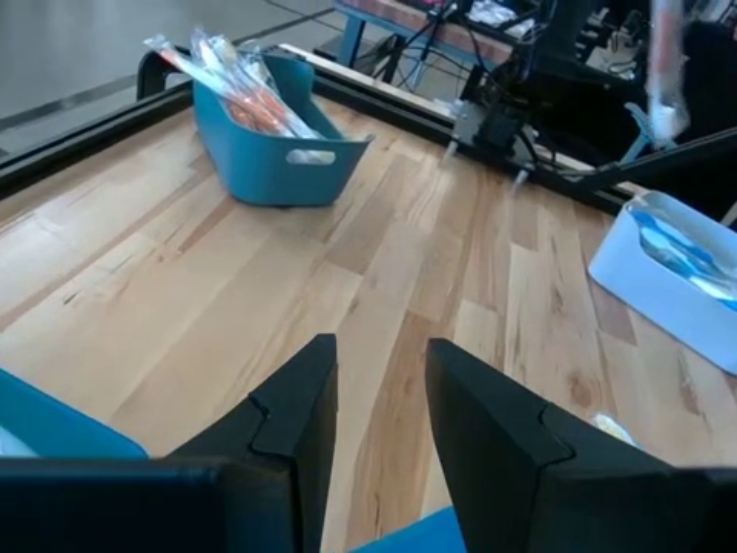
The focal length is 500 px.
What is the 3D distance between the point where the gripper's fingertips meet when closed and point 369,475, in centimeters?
20.8

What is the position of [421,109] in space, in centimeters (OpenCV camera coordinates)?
(8.2, -26.2, 79.2)

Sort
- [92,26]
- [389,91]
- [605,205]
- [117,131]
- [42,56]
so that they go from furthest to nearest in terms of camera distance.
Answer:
[92,26], [42,56], [389,91], [605,205], [117,131]

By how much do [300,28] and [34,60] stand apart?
7.681 ft

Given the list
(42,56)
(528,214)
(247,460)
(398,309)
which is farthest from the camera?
(42,56)

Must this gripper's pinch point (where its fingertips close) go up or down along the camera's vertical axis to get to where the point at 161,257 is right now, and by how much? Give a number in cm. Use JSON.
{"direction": "up", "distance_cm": 3.5}

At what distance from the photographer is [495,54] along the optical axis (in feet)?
5.30

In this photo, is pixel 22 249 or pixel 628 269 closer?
pixel 22 249

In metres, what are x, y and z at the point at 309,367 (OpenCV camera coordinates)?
(-0.010, 0.016, 0.086)

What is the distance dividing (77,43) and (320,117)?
9.857 ft

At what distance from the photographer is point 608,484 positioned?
48 millimetres

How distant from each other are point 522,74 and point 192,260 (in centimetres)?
50.1

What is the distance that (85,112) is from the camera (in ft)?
7.36

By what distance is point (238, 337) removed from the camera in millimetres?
342

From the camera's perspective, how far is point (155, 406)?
0.28m

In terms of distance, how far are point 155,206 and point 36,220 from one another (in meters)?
0.09

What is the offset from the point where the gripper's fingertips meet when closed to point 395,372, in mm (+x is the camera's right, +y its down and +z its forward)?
(16, 50, 255)

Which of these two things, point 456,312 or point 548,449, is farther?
point 456,312

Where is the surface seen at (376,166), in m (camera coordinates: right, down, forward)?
(0.010, -0.137, 0.623)

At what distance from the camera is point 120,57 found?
282.8 cm

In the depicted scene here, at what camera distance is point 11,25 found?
2.71 meters

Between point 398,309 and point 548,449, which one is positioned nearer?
point 548,449

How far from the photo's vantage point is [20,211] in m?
0.37

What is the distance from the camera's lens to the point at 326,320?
0.38 metres

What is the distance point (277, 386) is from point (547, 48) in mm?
685

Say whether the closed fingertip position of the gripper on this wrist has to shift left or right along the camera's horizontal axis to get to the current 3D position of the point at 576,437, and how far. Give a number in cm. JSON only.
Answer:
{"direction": "right", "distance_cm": 2.3}

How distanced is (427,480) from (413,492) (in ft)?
0.04
